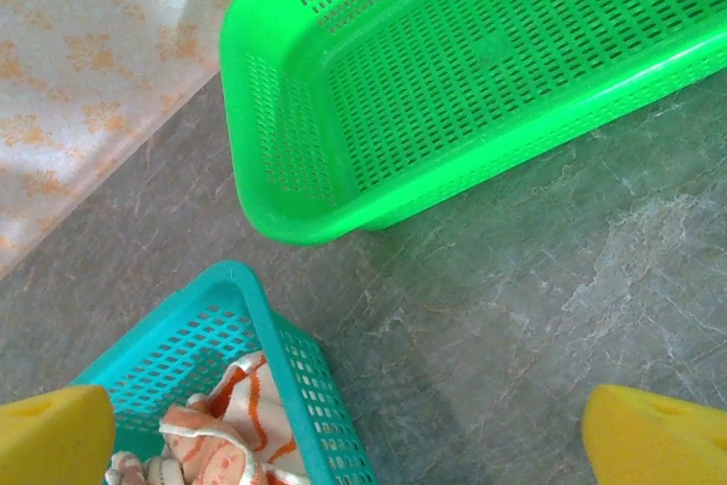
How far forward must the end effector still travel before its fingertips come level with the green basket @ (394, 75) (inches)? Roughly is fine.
about 14 in
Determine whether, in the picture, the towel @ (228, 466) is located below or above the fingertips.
below
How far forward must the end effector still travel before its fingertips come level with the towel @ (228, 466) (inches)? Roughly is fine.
about 6 in
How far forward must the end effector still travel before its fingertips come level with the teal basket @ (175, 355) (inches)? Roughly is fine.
about 8 in
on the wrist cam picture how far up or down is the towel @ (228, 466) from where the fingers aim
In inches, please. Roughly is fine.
8 in down
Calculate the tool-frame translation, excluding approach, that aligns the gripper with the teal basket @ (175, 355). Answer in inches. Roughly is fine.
5 in left; 6 in down
